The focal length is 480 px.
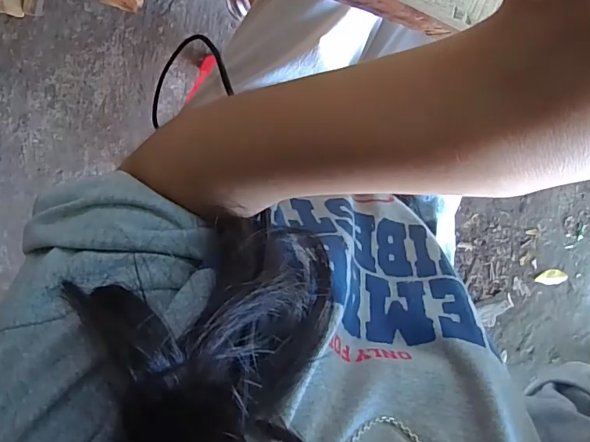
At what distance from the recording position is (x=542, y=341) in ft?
4.518

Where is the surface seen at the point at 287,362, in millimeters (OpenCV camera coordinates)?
(-3, 62, 204)

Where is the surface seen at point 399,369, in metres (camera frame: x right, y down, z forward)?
(0.056, 0.079, 0.243)

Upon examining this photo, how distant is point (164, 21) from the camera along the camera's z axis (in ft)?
3.260

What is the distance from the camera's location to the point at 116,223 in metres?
0.207

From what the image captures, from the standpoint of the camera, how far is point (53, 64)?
38.56 inches

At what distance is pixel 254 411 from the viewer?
0.600 ft

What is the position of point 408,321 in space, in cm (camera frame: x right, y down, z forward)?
(7.1, 6.2, 28.7)

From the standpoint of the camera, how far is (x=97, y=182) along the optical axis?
217 mm

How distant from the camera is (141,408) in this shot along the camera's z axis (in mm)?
159

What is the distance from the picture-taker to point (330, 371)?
0.763 ft

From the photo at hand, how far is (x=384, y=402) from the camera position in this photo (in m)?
0.227
